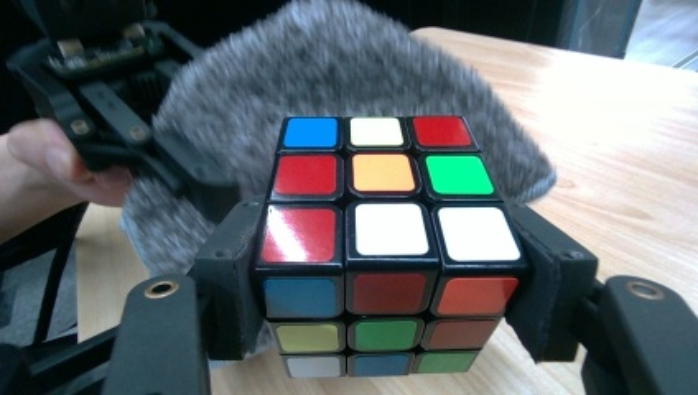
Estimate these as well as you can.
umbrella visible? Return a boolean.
false

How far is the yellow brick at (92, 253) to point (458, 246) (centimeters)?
not in view

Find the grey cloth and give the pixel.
(354, 74)

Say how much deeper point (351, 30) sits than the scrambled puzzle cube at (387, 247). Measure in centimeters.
4.9 centimeters

